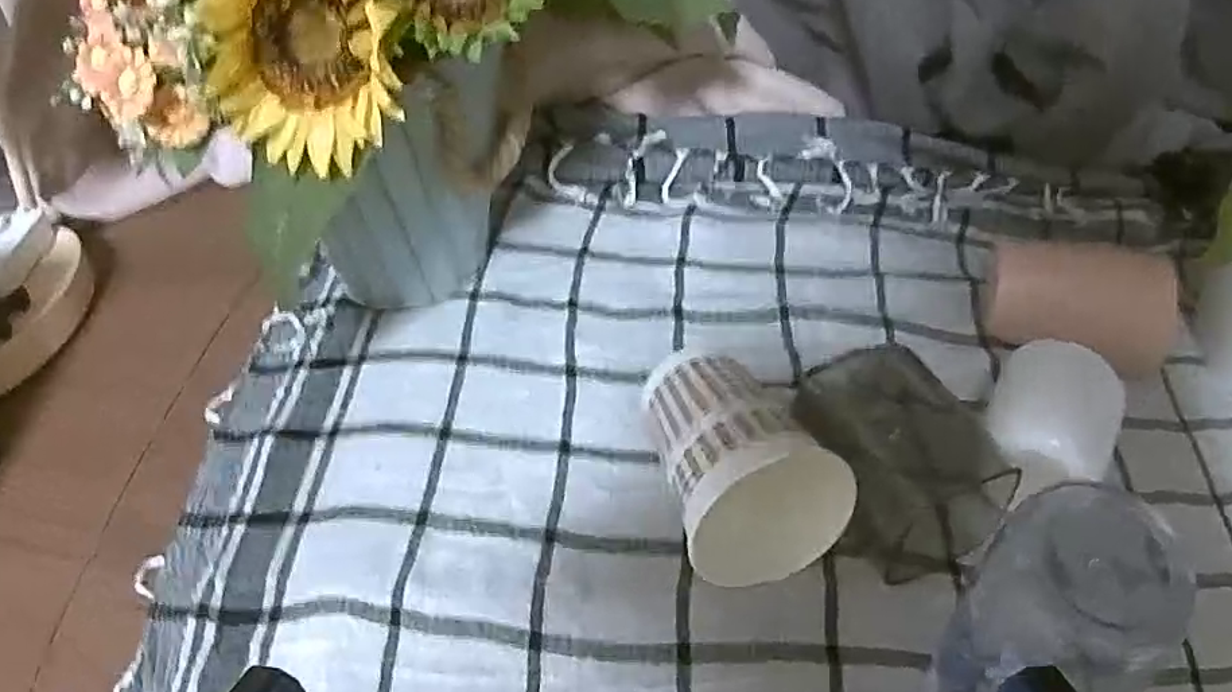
If y increases upward from the bottom of the image, is the y of the pink cup seen at (x=1085, y=303) minus the y of the sunflower vase seen at (x=404, y=197) positive or negative?
=> Negative
If you counted objects on each side of the photo's vertical midline, which side's count, left or right, would include the sunflower vase seen at (x=404, y=197)?
=> Left
Turning the picture a quarter turn counterclockwise, is the sunflower vase seen at (x=404, y=197) then below or above the pink cup seen at (x=1085, y=303)?
=> Below
Suppose someone at the camera is told the pink cup seen at (x=1085, y=303) is rightward of the striped paper cup seen at (x=746, y=467). Were they told the truth?
=> Yes
